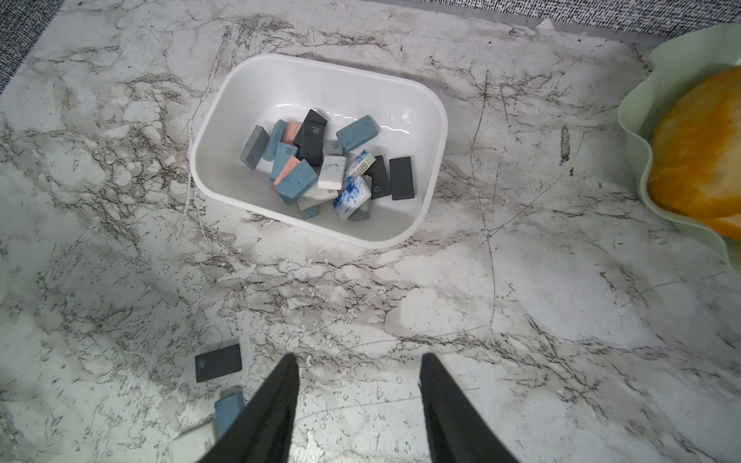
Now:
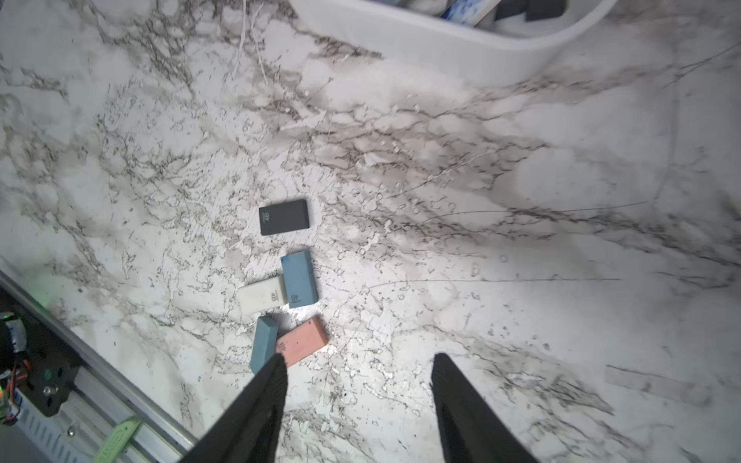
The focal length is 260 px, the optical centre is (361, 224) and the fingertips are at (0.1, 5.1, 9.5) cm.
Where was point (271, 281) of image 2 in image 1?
[205, 428]
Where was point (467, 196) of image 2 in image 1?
[367, 330]
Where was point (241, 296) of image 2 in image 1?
[174, 448]
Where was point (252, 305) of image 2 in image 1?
[185, 456]
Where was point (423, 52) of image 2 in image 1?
[321, 231]
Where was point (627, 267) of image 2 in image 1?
[483, 377]
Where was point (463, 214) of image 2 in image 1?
[366, 345]
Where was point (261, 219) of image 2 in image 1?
[197, 367]
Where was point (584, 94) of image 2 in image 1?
[436, 248]
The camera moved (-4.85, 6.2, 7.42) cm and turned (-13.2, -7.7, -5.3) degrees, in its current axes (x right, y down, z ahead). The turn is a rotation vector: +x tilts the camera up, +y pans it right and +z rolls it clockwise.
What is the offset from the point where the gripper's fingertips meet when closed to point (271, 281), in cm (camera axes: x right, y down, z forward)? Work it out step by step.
Match in image 1: (205, 428)
Lens distortion: small, but non-square pixels can throw off triangulation
Depth by eye ≈ 23.9 cm
Right of the camera ≈ -8.3 cm
Down from the camera ≈ 4.9 cm
From the fingertips = (right, down, depth) − fingertips = (-8.3, 4.9, 23.9) − (0.1, 5.1, 9.5) = (-8.4, -0.2, 14.4) cm
Would closing now pinch that exact spot? no
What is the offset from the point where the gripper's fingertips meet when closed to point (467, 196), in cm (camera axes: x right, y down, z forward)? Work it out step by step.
Match in image 1: (367, 330)
Lens distortion: small
Corrected for the turn = (367, 330) rotated by (13.2, 7.7, 5.3) degrees = (394, 267)
Shift in x = 394 − 467 = -73 px
Pixels from centre = 394 − 361 = 33 px
Depth = (focal length × move right − pixels from centre × move ahead) ÷ shift = (260 × (-4.85) − 33 × 7.42) ÷ (-73) = (-1261 − 244.86) ÷ (-73) = -1505.86 ÷ (-73) = 20.6 cm
Right of the camera ≈ 8.4 cm
Down from the camera ≈ -2.0 cm
From the fingertips = (right, down, depth) − fingertips = (8.4, -2.0, 20.6) − (0.1, 5.1, 9.5) = (8.3, -7.1, 11.1) cm
Would closing now pinch that exact spot? no
